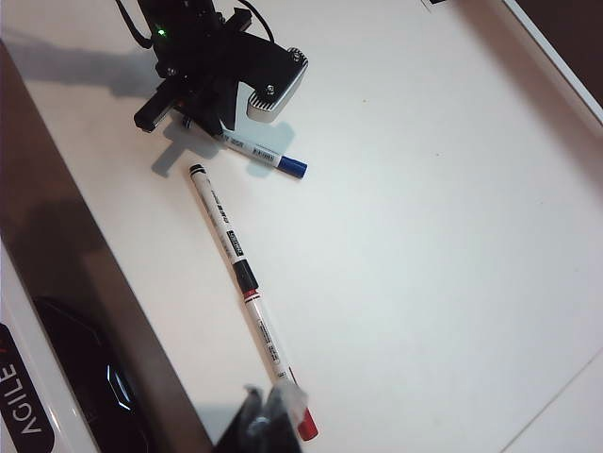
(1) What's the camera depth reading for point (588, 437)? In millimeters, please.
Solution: 474 millimetres
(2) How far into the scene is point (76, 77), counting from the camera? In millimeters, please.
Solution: 461 millimetres
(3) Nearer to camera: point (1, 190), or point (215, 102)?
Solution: point (215, 102)
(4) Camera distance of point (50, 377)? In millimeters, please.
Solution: 365 millimetres
